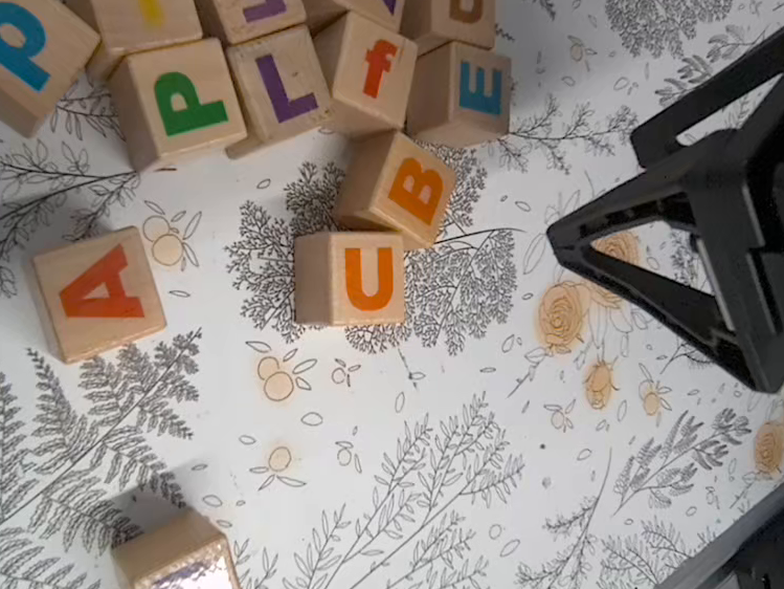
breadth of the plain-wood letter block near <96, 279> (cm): 3.0
